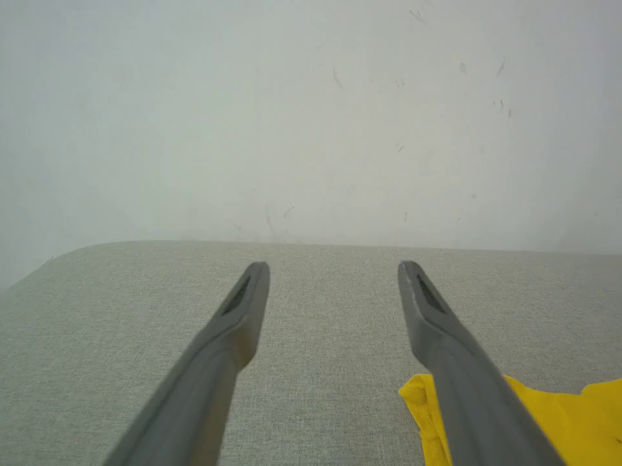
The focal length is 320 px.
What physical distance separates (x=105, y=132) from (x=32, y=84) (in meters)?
0.121

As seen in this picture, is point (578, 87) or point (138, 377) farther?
point (578, 87)

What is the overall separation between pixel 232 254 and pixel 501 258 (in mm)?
376

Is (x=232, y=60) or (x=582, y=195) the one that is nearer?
(x=232, y=60)

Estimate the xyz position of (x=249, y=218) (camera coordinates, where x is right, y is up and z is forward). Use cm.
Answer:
(-11.6, 2.8, 63.0)

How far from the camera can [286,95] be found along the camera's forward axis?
51.0 centimetres

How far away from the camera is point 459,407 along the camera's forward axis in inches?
2.40

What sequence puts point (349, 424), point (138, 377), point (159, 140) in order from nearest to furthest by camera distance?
point (349, 424) → point (138, 377) → point (159, 140)

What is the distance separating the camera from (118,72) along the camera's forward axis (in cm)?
50.8

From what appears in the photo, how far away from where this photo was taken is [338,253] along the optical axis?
1.442 feet

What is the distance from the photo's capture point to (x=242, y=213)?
0.627 metres

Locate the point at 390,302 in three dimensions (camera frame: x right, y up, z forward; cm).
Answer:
(8.3, -7.3, 33.1)

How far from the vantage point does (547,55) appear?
1.475ft

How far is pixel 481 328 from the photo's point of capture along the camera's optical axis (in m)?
0.290

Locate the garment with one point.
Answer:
(613, 421)

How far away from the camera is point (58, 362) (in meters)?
0.281

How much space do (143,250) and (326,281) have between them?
10.92 inches

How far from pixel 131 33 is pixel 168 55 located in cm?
5.6
